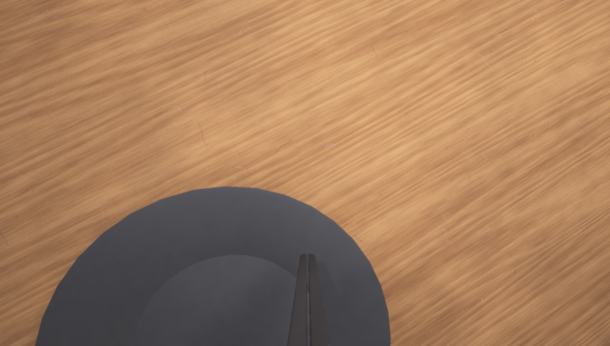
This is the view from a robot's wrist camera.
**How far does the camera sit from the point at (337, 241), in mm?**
Roughly 155 mm from the viewpoint.

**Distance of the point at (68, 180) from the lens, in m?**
Roughly 0.145 m from the viewpoint.

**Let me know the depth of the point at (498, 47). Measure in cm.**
The camera is 18.5 cm from the point at (498, 47).

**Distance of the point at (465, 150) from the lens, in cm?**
Its depth is about 18.2 cm.

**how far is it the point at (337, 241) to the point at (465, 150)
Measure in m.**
Approximately 0.109 m.

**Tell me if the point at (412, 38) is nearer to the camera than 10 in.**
yes

